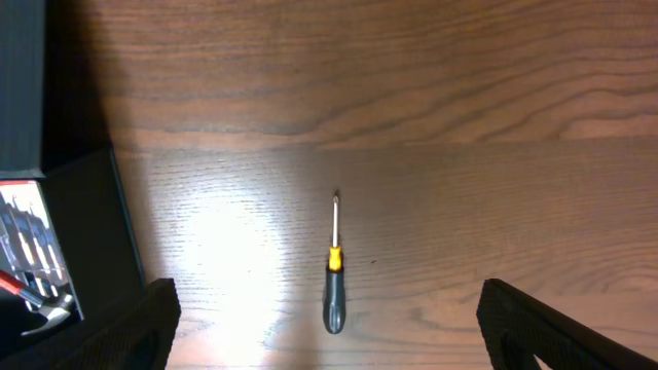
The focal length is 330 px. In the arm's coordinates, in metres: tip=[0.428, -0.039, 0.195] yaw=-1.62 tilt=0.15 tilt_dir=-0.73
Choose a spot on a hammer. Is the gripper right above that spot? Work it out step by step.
Hammer: at (56, 306)
Spot straight below the gripper: (304, 151)
Offset right in the picture ≈ -0.220 m
Offset up in the picture ≈ -0.130 m
Picture right, in the arm's axes = (cos(yaw), sin(yaw)) = (cos(-1.62), sin(-1.62)) = (-0.049, -0.999)
Picture up, in the arm's axes = (-sin(yaw), cos(yaw)) = (0.999, -0.049)
Move = offset right × picture right + offset up × picture up = -0.220 × (-0.049, -0.999) + (-0.130) × (0.999, -0.049) = (-0.119, 0.226) m
Goal = tip + move = (0.428, -0.039) + (-0.119, 0.226) = (0.309, 0.187) m
Length of the move = √((-0.119)² + 0.226²) = 0.255 m
Lined up (within 0.02 m)? 0.255 ≥ 0.02, so no
